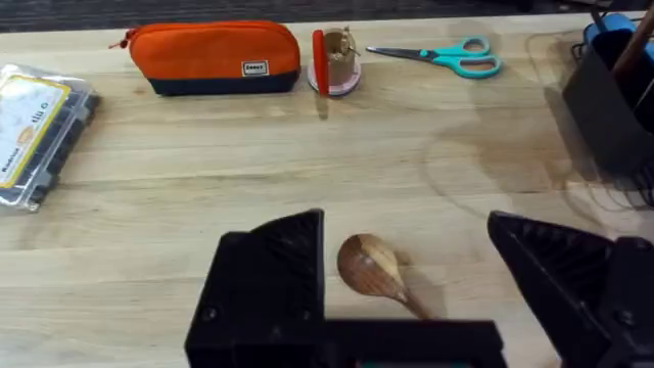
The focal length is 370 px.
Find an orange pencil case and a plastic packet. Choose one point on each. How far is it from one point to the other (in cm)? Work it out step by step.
Orange pencil case: pixel (217, 57), depth ≈ 50.8 cm
Plastic packet: pixel (48, 101), depth ≈ 51.3 cm
Difference across the image ≈ 24.1 cm
Depth difference = 51.3 − 50.8 = 0.5 cm
Straight-line distance = √(difference across the image² + depth difference²) = √(24.1² + 0.5²) = 24.1 cm
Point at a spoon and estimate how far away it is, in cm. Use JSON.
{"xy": [369, 271], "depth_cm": 46.4}
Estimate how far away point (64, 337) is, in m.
0.44
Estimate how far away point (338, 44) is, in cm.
52.2
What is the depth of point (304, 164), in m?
0.52
